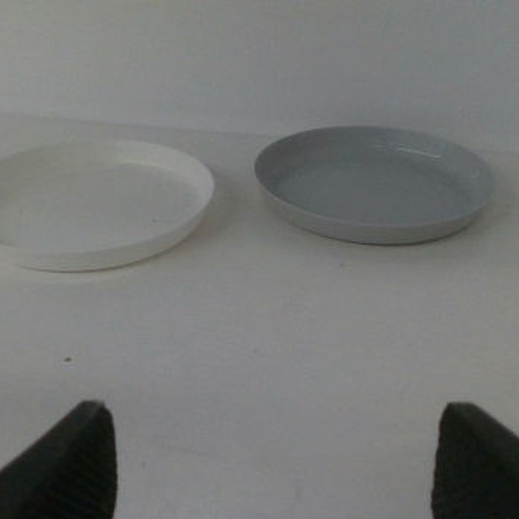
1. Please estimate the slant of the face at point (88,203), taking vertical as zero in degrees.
about 89 degrees
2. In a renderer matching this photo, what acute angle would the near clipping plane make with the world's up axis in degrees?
about 33 degrees
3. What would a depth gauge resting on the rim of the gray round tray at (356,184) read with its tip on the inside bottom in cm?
about 1.7 cm
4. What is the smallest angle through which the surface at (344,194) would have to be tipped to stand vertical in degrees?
about 90 degrees
